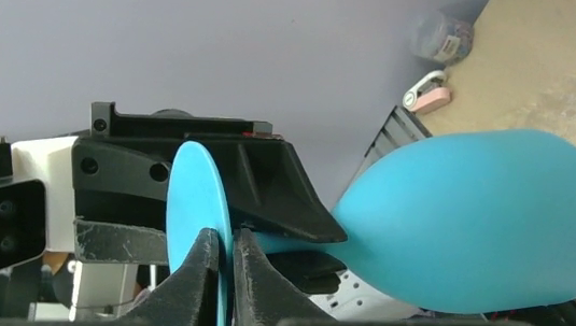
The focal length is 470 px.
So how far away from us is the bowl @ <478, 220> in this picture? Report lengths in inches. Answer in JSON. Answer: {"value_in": 7.0}
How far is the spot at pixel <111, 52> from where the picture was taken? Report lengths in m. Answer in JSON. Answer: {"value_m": 0.558}
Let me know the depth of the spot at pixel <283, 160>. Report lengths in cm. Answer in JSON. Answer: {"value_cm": 22.4}
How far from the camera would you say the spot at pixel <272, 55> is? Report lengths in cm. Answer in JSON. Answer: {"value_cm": 62.4}
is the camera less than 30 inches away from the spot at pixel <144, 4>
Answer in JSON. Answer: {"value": true}
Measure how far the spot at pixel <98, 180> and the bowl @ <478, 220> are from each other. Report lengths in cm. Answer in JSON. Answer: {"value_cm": 15.5}
